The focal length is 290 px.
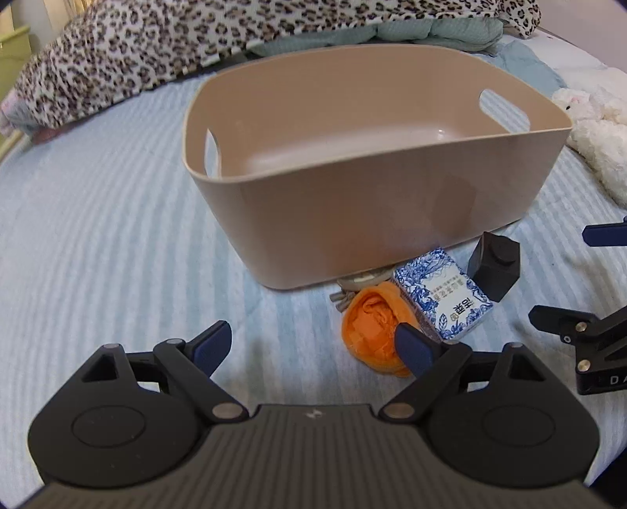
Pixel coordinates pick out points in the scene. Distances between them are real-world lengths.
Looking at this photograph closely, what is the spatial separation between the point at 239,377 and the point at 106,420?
13.5 cm

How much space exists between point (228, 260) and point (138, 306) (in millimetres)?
87

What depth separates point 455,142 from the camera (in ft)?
0.397

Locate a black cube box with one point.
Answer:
(496, 270)

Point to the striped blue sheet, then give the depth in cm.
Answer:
[98,235], 25.7 cm

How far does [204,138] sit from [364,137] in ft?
0.626

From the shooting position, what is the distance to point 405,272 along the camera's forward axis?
7.52 inches

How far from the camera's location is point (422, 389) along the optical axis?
6.7cm

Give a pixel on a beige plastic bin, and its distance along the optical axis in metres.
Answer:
[392, 219], 0.161 metres

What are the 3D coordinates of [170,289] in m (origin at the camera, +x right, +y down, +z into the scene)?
(-0.117, 0.027, 0.216)

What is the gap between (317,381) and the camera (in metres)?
0.171

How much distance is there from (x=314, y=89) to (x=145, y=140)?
0.900 ft

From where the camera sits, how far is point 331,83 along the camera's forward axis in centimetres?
26.6

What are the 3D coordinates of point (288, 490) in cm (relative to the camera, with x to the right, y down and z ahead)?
(-0.5, 4.0, 3.8)

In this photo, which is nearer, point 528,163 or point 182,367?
point 182,367

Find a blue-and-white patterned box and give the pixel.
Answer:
(442,298)

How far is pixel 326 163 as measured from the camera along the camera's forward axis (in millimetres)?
117

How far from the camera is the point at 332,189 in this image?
0.428 ft

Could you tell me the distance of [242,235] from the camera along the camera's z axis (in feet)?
0.507

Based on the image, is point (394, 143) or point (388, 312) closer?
point (388, 312)

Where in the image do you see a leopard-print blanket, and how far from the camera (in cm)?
[196,43], 43.7 cm

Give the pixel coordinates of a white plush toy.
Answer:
(595, 132)

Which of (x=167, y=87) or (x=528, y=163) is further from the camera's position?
(x=167, y=87)
